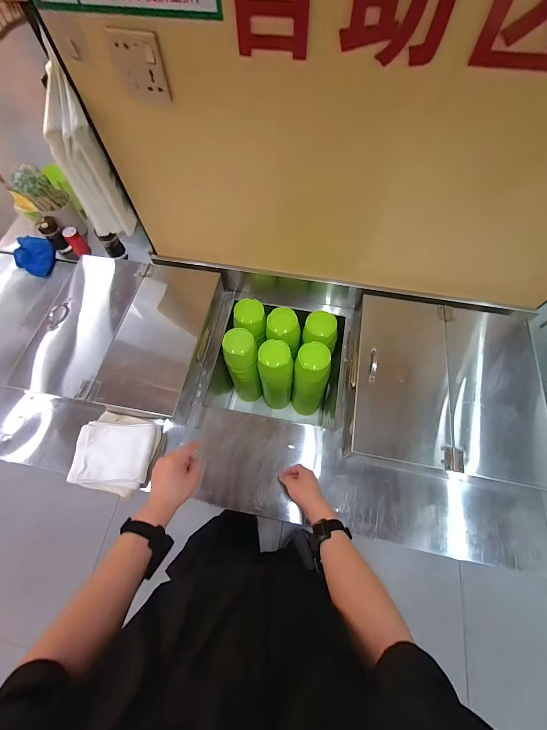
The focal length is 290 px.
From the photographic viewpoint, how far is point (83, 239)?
3.363 ft

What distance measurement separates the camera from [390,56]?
16.79 inches

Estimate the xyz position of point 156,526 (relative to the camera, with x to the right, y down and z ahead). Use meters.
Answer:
(-0.197, 0.271, 0.495)

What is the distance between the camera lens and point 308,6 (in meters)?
0.400

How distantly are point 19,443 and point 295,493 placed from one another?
131.7 cm

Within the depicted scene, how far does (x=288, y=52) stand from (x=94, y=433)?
826 mm

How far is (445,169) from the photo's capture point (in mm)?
578

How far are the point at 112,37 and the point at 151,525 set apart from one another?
78.0 cm

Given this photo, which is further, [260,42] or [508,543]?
[508,543]

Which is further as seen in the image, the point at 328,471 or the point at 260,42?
the point at 328,471

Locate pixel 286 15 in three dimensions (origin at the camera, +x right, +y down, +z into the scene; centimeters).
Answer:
(1.8, -48.8, 41.2)

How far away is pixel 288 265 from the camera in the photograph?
2.756 feet

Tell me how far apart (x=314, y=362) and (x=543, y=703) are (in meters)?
1.940

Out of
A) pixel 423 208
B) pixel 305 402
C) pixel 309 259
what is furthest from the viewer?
pixel 305 402

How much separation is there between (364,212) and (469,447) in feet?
4.701

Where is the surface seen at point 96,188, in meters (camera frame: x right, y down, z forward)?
(-0.400, -0.397, 0.664)

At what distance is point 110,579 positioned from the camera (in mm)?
415

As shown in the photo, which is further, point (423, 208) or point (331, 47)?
point (423, 208)

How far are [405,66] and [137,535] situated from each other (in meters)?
0.821

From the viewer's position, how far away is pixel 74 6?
44.8cm

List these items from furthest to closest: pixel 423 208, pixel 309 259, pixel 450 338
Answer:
pixel 450 338, pixel 309 259, pixel 423 208

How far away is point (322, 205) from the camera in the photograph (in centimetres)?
72.1

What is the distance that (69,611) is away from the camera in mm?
373
